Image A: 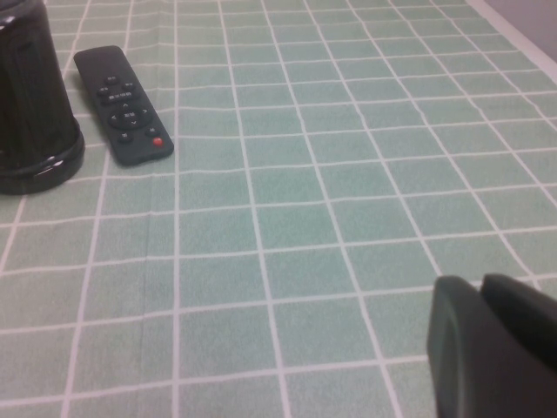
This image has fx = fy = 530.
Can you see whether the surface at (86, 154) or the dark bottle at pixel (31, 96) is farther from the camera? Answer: the surface at (86, 154)
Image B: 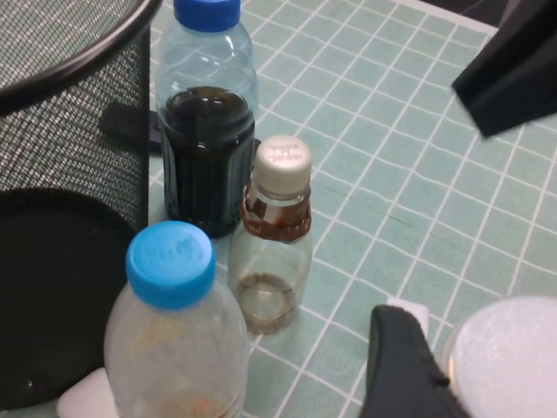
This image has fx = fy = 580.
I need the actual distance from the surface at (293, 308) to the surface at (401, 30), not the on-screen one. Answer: 40.9 centimeters
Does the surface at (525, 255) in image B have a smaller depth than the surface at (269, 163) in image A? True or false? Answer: false
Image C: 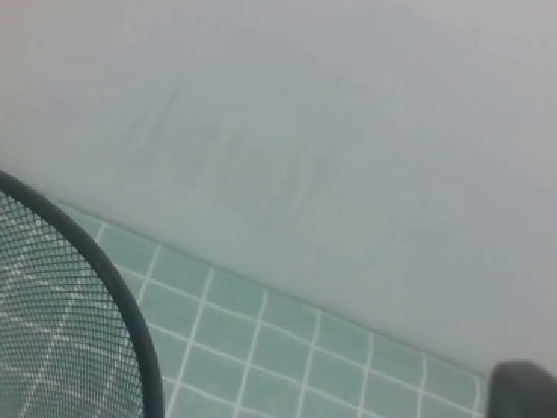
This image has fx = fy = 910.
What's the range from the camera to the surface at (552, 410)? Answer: 10.2 centimeters
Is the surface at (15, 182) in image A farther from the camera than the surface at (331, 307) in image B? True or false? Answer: false
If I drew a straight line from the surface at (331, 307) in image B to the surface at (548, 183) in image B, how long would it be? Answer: 25.7 centimeters
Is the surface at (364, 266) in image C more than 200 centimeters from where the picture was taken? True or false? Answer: false
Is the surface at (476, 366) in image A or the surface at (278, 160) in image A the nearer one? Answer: the surface at (476, 366) in image A
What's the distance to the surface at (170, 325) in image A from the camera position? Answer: 27.7 centimeters
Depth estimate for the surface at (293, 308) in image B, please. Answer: 41.9 centimeters
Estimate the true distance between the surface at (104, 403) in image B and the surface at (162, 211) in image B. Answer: 17.7 centimeters
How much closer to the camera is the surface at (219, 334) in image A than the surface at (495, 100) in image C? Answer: 32.2 centimeters
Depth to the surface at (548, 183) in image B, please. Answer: 55.1 centimeters
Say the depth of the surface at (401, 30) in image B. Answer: 68.9 centimeters
